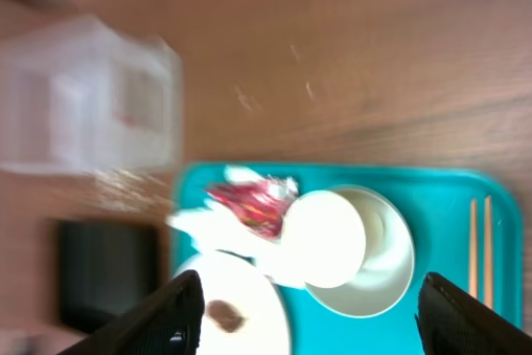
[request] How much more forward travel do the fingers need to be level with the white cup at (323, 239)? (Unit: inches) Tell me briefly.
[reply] About 5.9 inches along the axis.
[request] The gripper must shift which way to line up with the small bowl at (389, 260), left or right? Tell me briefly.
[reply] Right, as far as I can tell.
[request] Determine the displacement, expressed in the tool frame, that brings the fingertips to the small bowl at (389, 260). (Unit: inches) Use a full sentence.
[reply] You'd move 3.0 inches to the right, 5.8 inches down and 7.4 inches forward.
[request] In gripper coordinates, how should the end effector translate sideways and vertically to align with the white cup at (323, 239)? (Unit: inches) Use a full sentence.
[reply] The gripper should go 0.4 inches to the right and 3.7 inches down.
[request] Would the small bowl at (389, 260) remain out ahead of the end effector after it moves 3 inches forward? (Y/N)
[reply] Y
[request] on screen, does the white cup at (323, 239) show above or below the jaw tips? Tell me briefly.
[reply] In the image, the white cup at (323, 239) is above the jaw tips.
